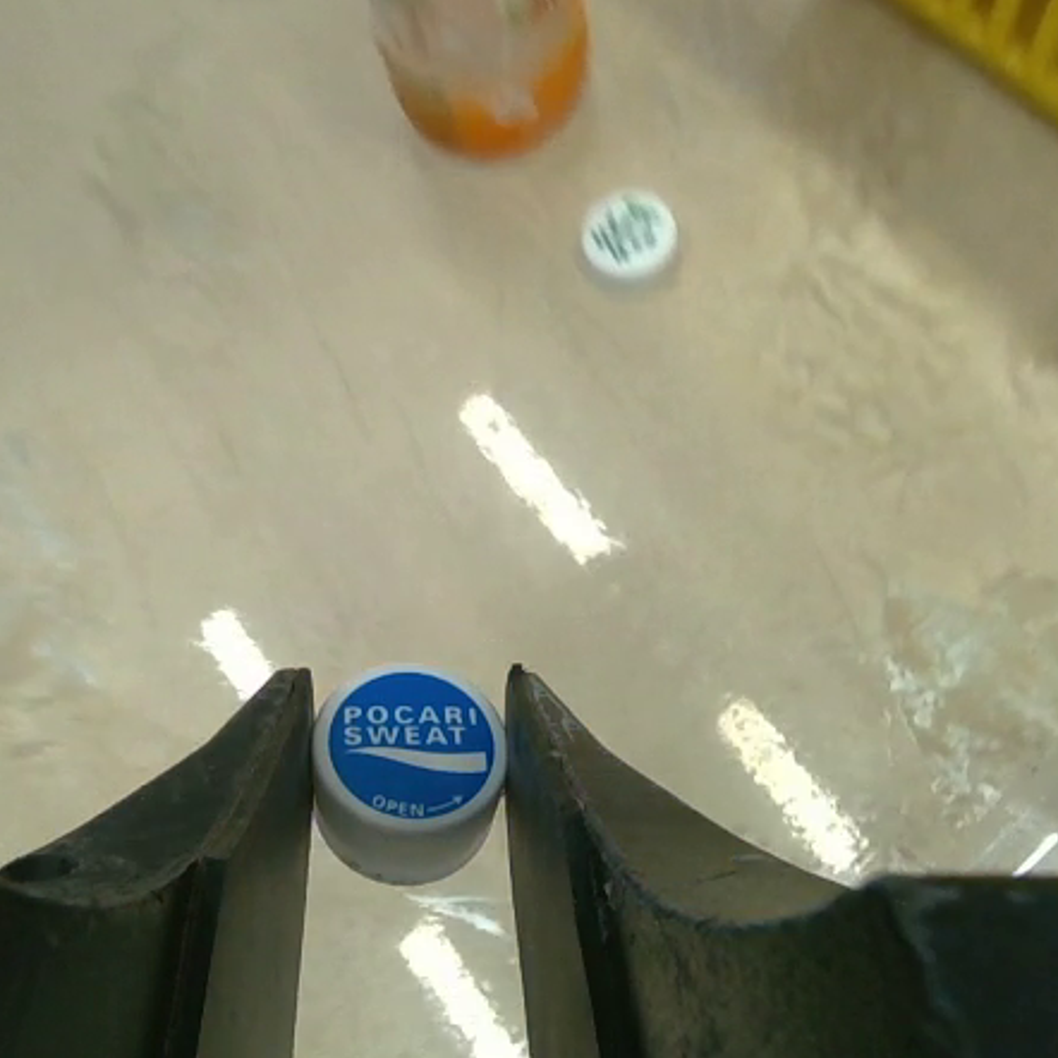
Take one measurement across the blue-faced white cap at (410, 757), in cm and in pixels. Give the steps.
Real span ≈ 3.1 cm
Opposite edges: (410, 666), (410, 884)
Apparent span = 884 - 666 = 218 px
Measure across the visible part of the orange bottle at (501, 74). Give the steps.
Real span ≈ 6.2 cm
Opposite edges: (388, 74), (585, 74)
Apparent span = 585 - 388 = 197 px
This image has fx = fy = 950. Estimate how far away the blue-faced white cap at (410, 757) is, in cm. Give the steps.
Distance from the camera = focal length × real span / apparent span = 950 × 3.1 / 218 = 13.5 cm
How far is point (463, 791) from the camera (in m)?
0.130
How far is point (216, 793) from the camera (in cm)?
9.4
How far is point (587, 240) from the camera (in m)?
0.291
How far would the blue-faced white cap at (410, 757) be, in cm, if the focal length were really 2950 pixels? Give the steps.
Distance from the camera = focal length × real span / apparent span = 2950 × 3.1 / 218 = 41.9 cm
